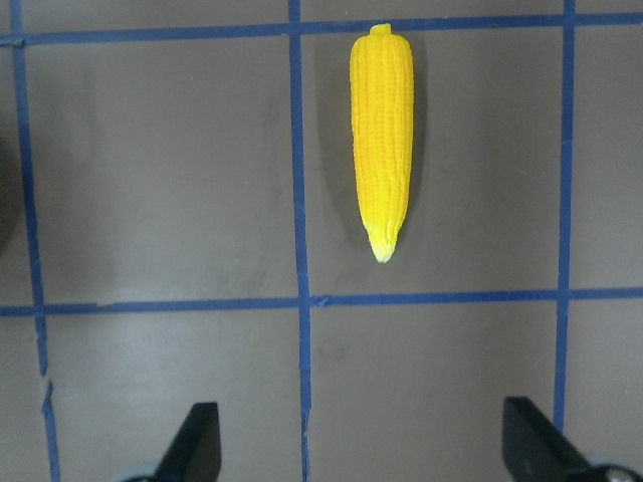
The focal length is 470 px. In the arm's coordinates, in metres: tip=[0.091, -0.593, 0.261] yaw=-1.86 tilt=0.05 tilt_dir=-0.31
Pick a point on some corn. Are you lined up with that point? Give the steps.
Corn: pixel (380, 54)
Spot straight below the gripper: (339, 291)
Gap right in the image: about 0.035 m
Gap up in the image: about 0.192 m
Image right, in the arm's axes = (cos(yaw), sin(yaw)) = (cos(-1.86), sin(-1.86)) = (-0.285, -0.958)
Image up, in the arm's axes = (-sin(yaw), cos(yaw)) = (0.958, -0.285)
Move = gap right * image right + gap up * image up = 0.035 * (-0.285, -0.958) + 0.192 * (0.958, -0.285) = (0.174, -0.088) m
Goal = tip + move = (0.091, -0.593) + (0.174, -0.088) = (0.265, -0.681) m
Distance to move = sqrt(0.174^2 + (-0.088)^2) = 0.195 m
Lined up (within 0.02 m)? 0.195 >= 0.02, so no
